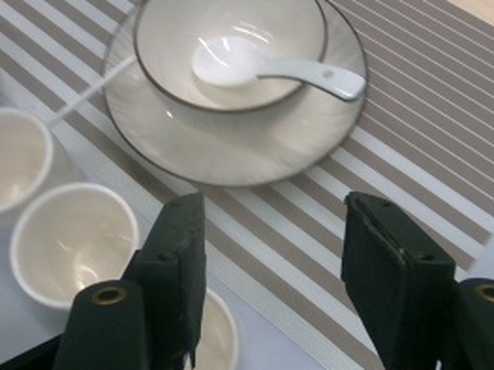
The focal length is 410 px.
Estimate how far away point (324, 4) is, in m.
0.305
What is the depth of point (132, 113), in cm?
28.7
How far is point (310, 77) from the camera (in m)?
0.217
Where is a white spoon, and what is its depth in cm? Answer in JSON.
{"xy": [231, 61], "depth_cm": 27.6}
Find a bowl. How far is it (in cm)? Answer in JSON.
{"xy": [74, 245], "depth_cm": 24.1}
